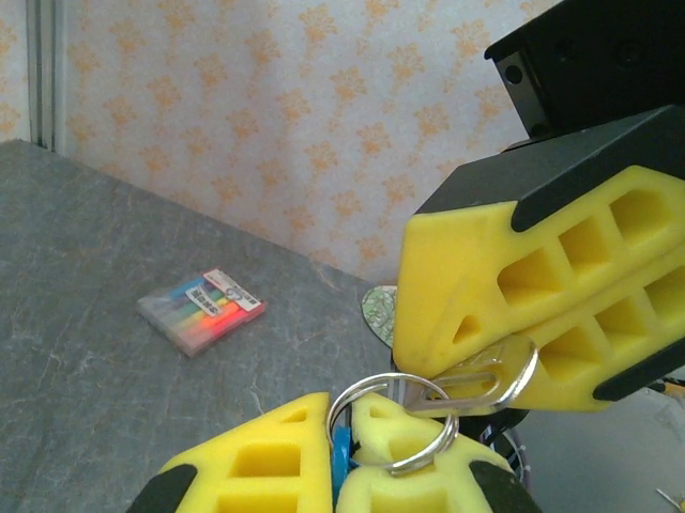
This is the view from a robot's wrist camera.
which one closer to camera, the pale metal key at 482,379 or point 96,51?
Going with the pale metal key at 482,379.
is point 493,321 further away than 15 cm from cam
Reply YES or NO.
NO
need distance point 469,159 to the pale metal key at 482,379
64.6 cm or so.
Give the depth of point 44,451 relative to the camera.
The camera is 34.9 cm from point 44,451.
